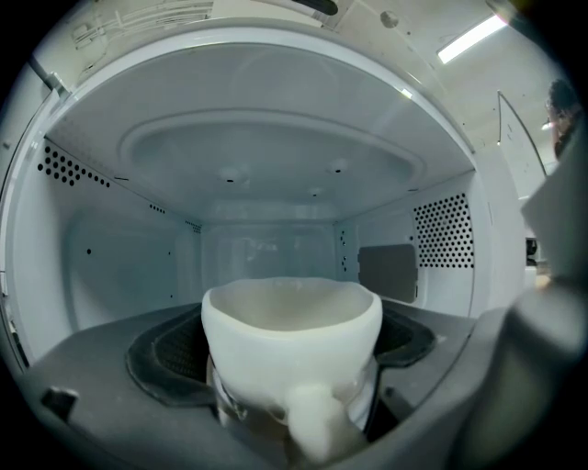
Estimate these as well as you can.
Depth to the spot at (371,221), please. I need it in meters. No need to be exact. Use a full sentence. The spot at (371,221) has a depth from the camera of 0.19 metres.
I want to know how far the spot at (378,234) is from the camera. I need it in meters. No need to be exact. Use a full sentence. Seen from the camera, the spot at (378,234) lies at a depth of 0.18 metres.
Find out if the spot at (344,218) is farther than 0.1 metres from the camera yes
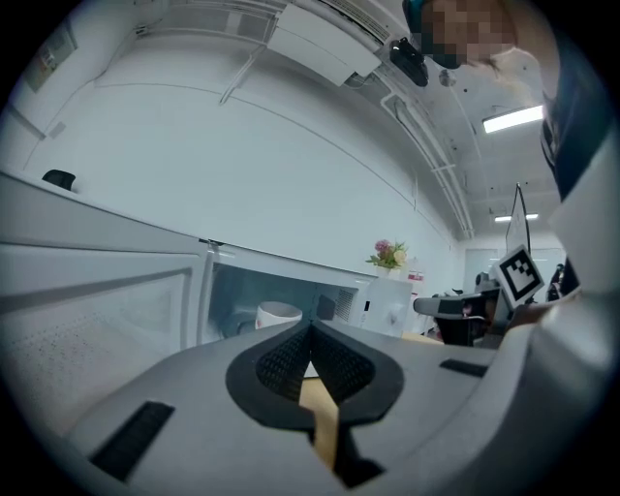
Depth to the spot at (317,111), please. I need it in meters. No need to be exact. Use a full sentence. The spot at (317,111) has a depth from the camera of 1.17 metres.
I want to know how far the spot at (394,294) is from the camera. I need it in meters. No need to be exact. Use a full sentence. Seen from the camera, the spot at (394,294) lies at a depth of 0.29 metres.
Find out if the spot at (328,294) is farther than 0.28 metres from the camera yes
